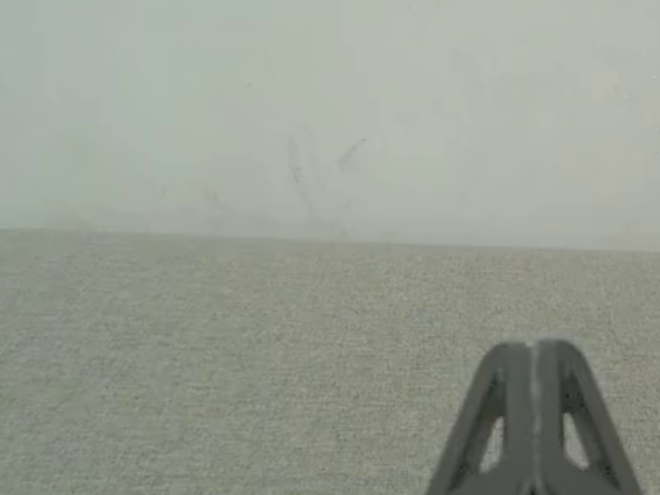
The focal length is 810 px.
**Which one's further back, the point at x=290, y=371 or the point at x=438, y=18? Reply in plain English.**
The point at x=438, y=18, it's more distant.

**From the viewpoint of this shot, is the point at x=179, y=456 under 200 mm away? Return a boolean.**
False

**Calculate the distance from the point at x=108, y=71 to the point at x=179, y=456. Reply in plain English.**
I'd say 326 mm.

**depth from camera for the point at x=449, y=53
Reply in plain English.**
Looks like 502 mm.

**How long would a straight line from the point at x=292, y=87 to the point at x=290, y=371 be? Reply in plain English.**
Best guess: 248 mm.

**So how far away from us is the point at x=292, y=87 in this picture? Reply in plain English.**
Looks like 536 mm.

